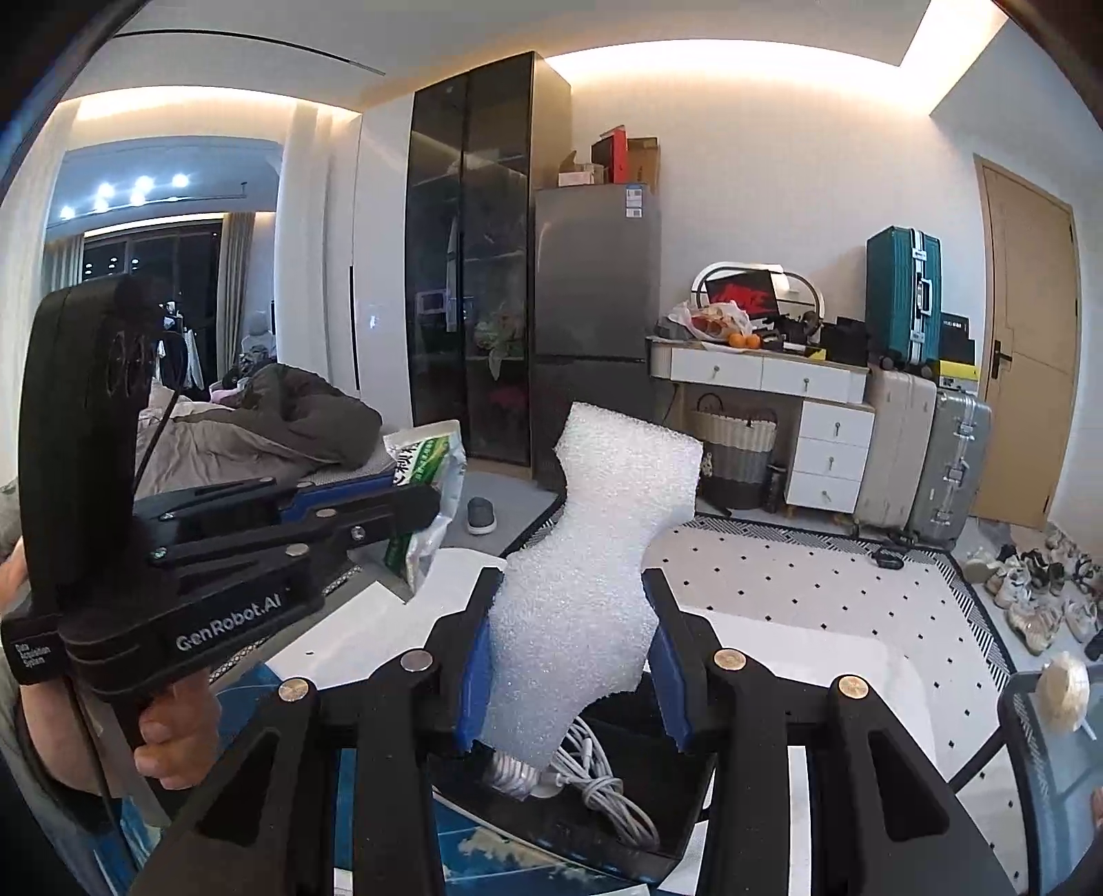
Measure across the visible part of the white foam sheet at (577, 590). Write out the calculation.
Physical size ~ 3.8 cm
Edge pixels: (506, 567), (654, 615)
Apparent size = sqrt((654 - 506)**2 + (615 - 567)**2) = 156 px
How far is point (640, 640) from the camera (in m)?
0.09
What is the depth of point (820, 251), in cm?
157.5
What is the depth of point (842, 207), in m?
1.44
